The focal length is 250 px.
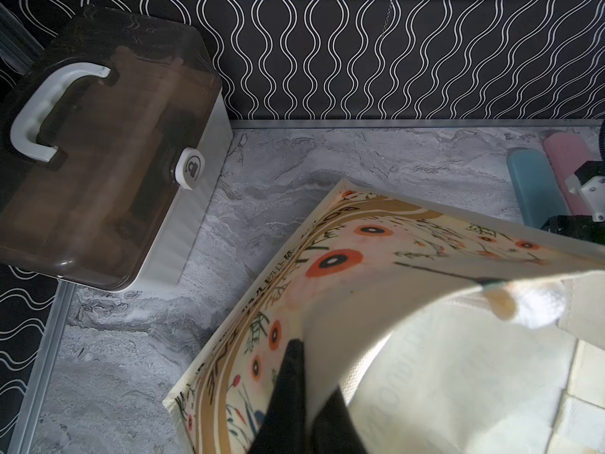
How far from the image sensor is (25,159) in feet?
0.887

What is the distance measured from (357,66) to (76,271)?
0.490 metres

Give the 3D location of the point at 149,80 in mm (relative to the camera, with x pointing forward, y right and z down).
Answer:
(308, -186, -169)

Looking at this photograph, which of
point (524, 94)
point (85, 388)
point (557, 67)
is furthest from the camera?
point (524, 94)

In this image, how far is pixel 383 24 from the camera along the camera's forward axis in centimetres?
38.4

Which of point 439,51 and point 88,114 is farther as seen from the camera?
point 439,51

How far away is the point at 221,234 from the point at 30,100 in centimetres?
28.0

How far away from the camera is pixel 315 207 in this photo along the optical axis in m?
0.485

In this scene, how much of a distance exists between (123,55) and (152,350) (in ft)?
1.285

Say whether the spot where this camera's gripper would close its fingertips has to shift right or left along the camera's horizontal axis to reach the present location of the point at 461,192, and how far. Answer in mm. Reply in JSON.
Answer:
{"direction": "right", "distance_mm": 316}

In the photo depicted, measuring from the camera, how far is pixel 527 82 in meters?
0.481

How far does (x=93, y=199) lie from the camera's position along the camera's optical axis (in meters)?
0.262

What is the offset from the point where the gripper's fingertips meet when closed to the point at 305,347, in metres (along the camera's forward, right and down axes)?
(-0.008, -0.002, -0.007)

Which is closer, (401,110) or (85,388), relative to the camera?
(85,388)

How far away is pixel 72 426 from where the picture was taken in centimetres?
38.0

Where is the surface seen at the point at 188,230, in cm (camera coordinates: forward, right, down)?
(41.8, -18.4, 0.5)

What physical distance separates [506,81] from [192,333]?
72.5 cm

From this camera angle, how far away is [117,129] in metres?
0.286

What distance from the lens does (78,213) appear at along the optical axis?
256 millimetres

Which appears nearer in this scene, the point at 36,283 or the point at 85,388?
the point at 85,388

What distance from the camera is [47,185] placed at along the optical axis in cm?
26.3

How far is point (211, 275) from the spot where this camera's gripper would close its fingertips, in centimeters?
38.2

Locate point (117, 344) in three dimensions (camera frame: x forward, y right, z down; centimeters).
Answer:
(41.2, -28.7, 17.0)

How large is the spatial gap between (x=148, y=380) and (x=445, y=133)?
0.695 meters

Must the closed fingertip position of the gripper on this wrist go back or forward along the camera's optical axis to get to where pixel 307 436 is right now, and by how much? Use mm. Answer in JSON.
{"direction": "back", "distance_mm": 35}

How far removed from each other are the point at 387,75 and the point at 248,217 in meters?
0.365

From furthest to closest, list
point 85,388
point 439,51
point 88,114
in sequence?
1. point 439,51
2. point 85,388
3. point 88,114
